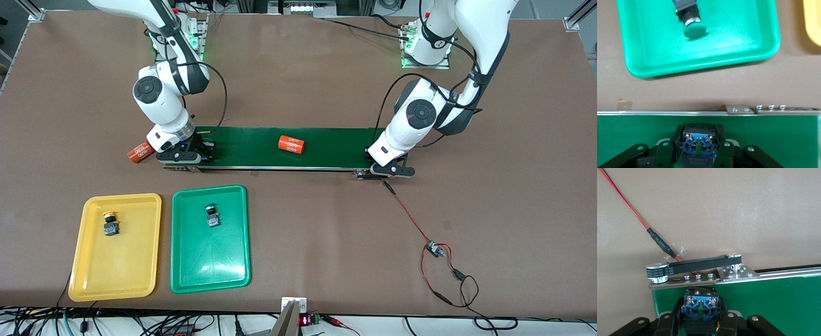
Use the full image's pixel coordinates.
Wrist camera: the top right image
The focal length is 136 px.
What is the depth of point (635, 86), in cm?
25.1
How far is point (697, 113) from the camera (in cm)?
17.3
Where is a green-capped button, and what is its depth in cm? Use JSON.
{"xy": [690, 21], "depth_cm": 20.8}
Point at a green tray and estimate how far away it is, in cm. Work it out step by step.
Location: (737, 52)
Opposite edges: (621, 39), (780, 39)
Size in the image = 780 - 621 = 159 px
True size ≈ 25.6 cm
Distance = focal length · true size / size in the image = 136 · 25.6 / 159 = 21.9 cm
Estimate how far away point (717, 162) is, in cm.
8.8
